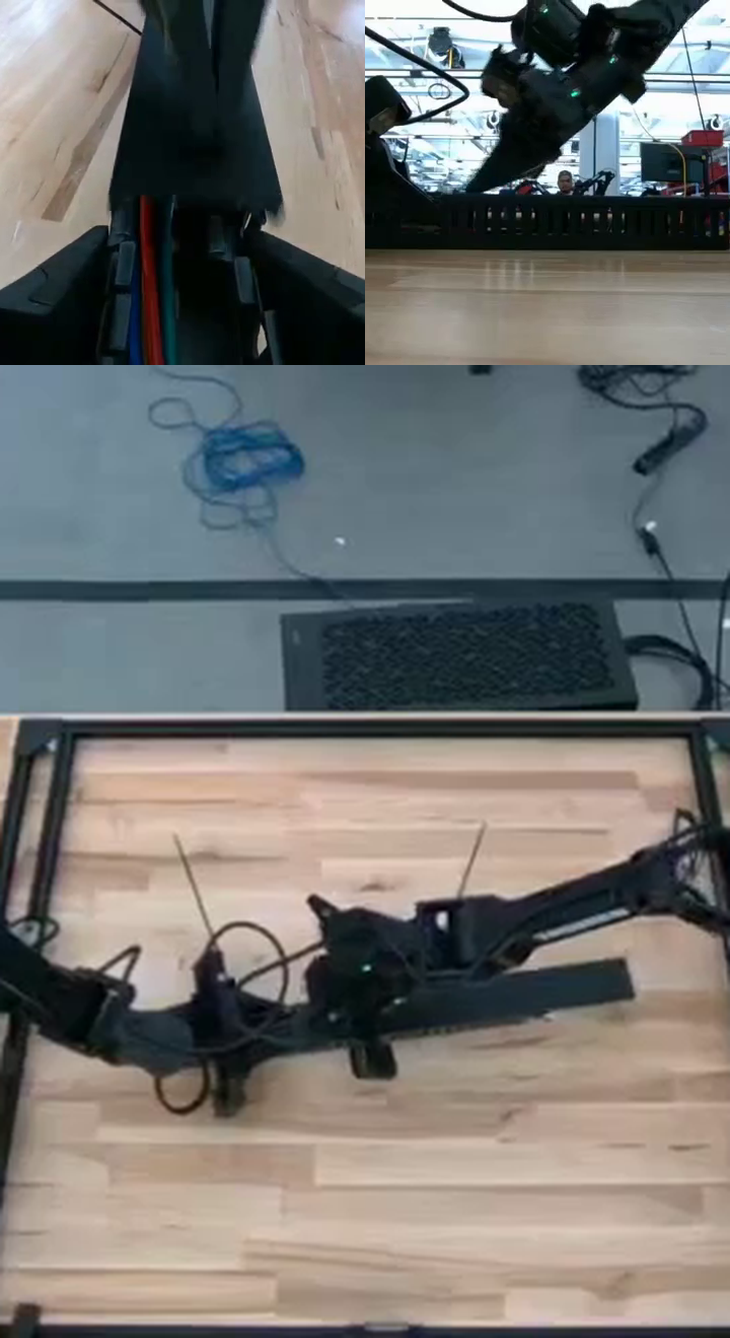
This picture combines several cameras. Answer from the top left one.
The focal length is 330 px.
Behind pixel (281, 292), at a greater camera distance, sits the flat dark cover at pixel (192, 152), by 2.5cm.
Measured point to point, the flat dark cover at pixel (192, 152) and pixel (281, 292) are 4.9cm apart.
Along the optical axis, pixel (160, 212) is offset behind pixel (338, 293) by 2.7cm.
